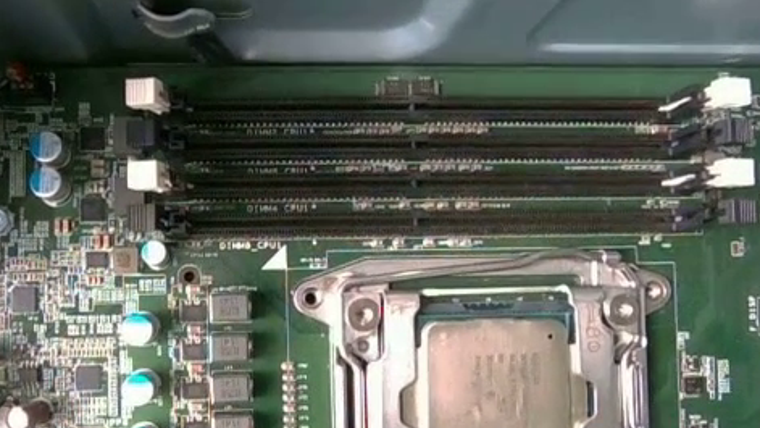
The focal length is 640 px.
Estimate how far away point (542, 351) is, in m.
0.167
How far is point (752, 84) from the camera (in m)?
0.181
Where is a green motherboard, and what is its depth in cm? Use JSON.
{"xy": [68, 377], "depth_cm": 17.0}
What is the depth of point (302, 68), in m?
0.175
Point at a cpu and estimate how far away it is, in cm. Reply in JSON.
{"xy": [497, 404], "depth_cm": 16.6}
